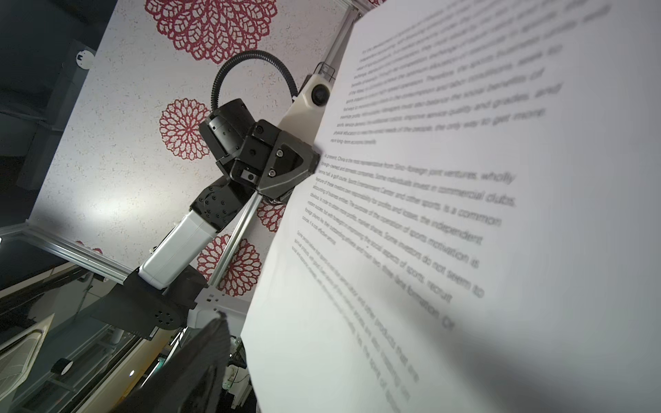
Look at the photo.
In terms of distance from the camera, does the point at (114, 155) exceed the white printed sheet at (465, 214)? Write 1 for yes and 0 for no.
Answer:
1
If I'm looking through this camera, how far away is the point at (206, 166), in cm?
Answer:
71.2 cm
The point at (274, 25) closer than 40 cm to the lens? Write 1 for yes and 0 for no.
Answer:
0
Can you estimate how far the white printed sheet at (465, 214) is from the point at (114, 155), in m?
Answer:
0.921 m
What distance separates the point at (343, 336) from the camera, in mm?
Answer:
107 mm
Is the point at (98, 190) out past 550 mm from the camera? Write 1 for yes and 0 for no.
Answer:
1
